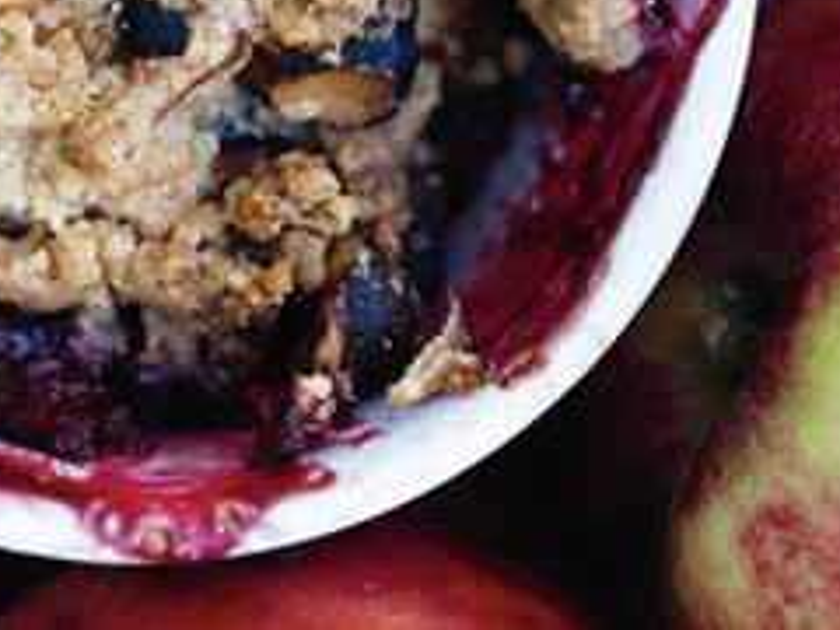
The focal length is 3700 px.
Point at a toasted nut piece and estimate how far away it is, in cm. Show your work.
Pixel: (341, 78)
Edges: (250, 85), (414, 64)
Span in the image = √((414 − 250)² + (85 − 64)²) = 165 px
Actual span ≈ 1.3 cm
Distance from the camera = focal length × actual span ÷ span in the image = 3700 × 1.3 ÷ 165 = 29.2 cm
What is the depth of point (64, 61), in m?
0.284
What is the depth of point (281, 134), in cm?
29.4
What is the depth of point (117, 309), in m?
0.294
